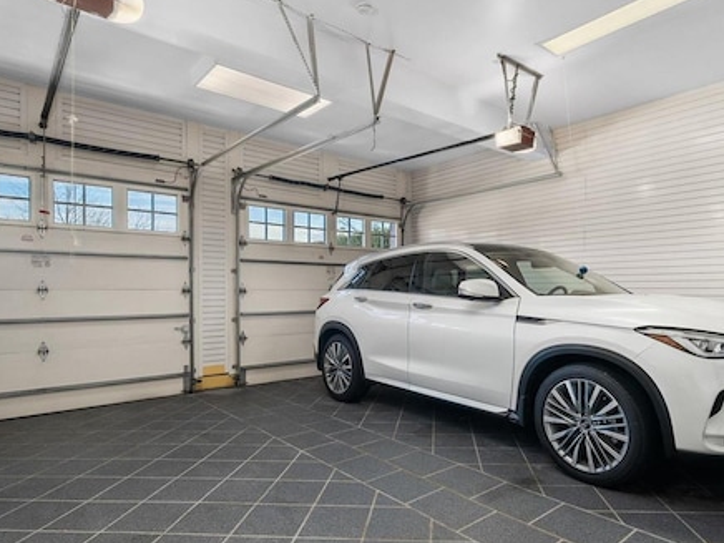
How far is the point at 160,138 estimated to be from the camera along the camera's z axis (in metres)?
5.80

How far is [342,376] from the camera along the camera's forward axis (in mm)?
4633

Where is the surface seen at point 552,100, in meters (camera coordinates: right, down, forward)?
(2.42, -2.14, 5.05)

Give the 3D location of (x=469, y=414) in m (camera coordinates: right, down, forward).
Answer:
(1.13, 1.48, 4.08)

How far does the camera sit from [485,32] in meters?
3.80

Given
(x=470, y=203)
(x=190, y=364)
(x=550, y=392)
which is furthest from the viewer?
(x=470, y=203)

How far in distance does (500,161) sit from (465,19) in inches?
132

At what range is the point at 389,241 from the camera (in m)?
8.17

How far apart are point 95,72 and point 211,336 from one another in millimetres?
3271

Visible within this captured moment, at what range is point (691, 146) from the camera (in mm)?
4547

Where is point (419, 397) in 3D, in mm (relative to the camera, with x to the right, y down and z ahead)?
(709, 1513, 4776)

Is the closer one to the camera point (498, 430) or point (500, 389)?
point (500, 389)

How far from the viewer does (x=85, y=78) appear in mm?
4867

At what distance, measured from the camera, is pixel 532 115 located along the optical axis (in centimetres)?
553

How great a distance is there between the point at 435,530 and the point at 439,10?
3.84 meters

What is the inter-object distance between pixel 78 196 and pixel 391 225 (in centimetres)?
483

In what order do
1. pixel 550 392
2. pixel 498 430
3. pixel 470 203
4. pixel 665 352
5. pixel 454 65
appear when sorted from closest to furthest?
pixel 665 352
pixel 550 392
pixel 498 430
pixel 454 65
pixel 470 203

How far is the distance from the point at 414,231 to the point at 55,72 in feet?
18.7

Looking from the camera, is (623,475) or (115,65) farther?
(115,65)

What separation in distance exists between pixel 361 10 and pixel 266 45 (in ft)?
2.80

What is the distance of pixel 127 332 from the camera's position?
17.6ft

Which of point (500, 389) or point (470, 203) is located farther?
point (470, 203)

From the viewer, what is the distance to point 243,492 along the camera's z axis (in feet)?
8.59
